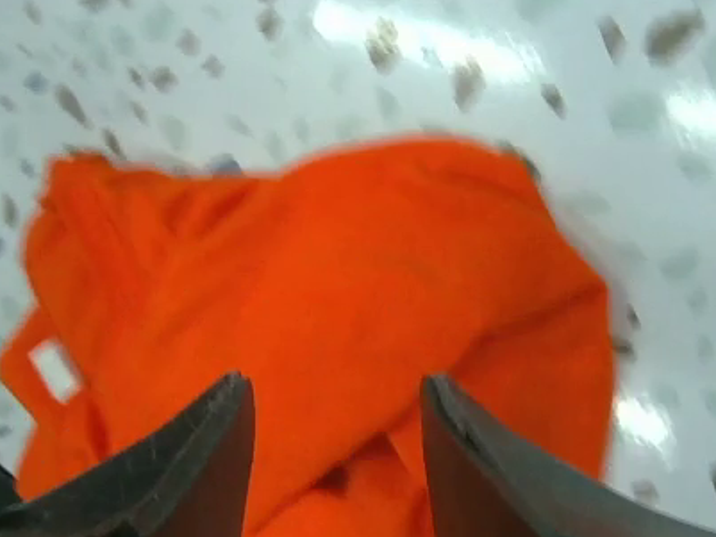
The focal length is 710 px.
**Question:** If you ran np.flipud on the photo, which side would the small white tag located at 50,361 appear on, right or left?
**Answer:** left

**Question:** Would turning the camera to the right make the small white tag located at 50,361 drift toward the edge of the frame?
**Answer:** yes

